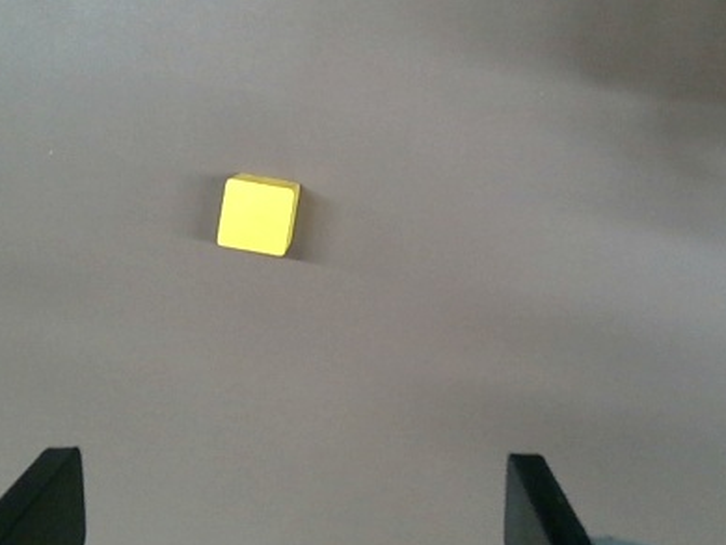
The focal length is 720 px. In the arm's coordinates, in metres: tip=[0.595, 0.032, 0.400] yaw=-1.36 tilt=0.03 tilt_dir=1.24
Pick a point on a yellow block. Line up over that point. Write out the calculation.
Yellow block: pixel (259, 205)
Spot straight below the gripper: (343, 233)
Error right in the image ≈ -0.058 m
Error up in the image ≈ 0.027 m
Image right, in the arm's axes = (cos(yaw), sin(yaw)) = (cos(-1.36), sin(-1.36)) = (0.209, -0.978)
Image up, in the arm's axes = (-sin(yaw), cos(yaw)) = (0.978, 0.209)
Move = error right * image right + error up * image up = -0.058 * (0.209, -0.978) + 0.027 * (0.978, 0.209) = (0.014, 0.062) m
New position = tip + move = (0.595, 0.032) + (0.014, 0.062) = (0.609, 0.094) m
Distance to move = sqrt(0.014^2 + 0.062^2) = 0.064 m
Already lined up (within 0.02 m)? 0.064 >= 0.02, so no
